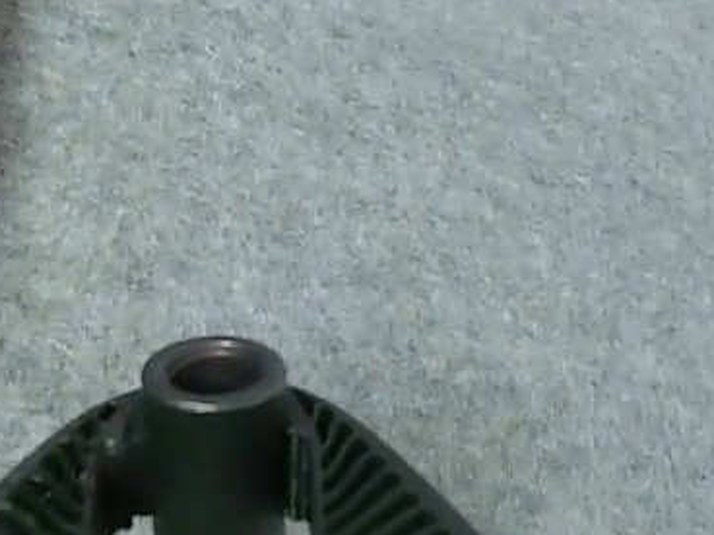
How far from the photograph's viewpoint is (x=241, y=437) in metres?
0.116

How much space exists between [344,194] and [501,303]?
0.240 feet

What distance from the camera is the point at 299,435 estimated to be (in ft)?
0.395

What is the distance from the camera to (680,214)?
41.5 cm

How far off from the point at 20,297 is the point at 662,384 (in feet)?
0.806

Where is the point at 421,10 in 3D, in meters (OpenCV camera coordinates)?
(0.029, -0.116, 0.410)

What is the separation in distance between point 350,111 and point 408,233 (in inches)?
2.28

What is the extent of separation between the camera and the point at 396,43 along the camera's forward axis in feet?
1.286

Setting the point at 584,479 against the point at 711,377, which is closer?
the point at 584,479

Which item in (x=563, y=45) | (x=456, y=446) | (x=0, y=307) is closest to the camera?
(x=0, y=307)

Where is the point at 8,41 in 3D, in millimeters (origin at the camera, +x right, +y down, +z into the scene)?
(-123, -80, 305)

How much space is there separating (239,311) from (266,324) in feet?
0.034

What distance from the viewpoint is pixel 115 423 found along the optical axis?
0.120 metres

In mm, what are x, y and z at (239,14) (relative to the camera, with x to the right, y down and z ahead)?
(-48, -103, 360)

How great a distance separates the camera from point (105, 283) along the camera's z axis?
0.274 m

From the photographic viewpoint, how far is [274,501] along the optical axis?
12.3cm

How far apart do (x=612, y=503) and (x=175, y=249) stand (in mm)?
177

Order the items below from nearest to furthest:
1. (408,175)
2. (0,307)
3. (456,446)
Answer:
1. (0,307)
2. (456,446)
3. (408,175)

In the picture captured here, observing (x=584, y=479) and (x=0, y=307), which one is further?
(x=584, y=479)

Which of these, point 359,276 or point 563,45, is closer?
point 359,276

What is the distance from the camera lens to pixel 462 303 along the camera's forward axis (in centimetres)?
33.6

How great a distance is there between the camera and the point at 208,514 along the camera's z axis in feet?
0.393

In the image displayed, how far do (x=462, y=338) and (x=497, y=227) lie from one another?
0.057 m
